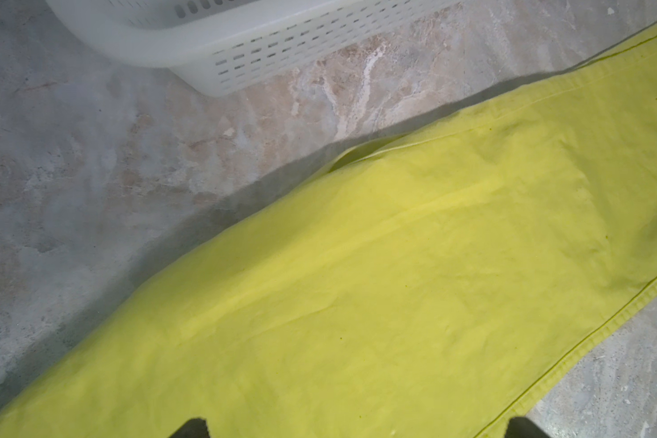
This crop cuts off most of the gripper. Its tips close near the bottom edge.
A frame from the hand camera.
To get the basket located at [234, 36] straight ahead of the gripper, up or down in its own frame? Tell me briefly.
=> Shift up.
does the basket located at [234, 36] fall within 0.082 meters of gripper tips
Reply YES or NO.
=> NO.
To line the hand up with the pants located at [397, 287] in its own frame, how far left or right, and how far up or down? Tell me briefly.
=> The gripper should go 1.3 inches right and 1.7 inches down.
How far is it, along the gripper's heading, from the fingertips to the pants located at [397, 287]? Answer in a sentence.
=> In the gripper's forward direction, the gap from the tips to the pants located at [397, 287] measures 5.7 inches.
